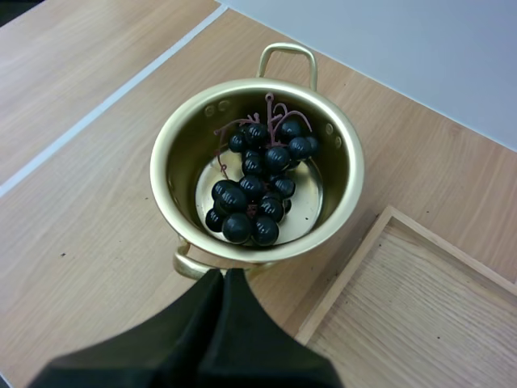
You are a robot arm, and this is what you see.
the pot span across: 16.4 cm
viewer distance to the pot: 28.9 cm
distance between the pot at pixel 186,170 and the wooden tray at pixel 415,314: 23.1 cm
